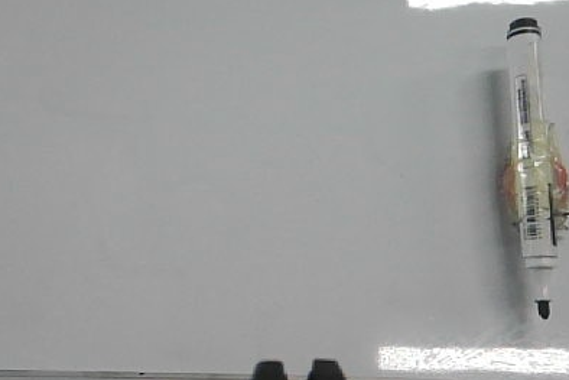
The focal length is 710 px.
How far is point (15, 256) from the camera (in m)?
0.339
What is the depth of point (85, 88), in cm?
36.4
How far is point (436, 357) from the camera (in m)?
0.320
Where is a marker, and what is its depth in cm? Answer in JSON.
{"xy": [535, 172], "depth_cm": 31.5}
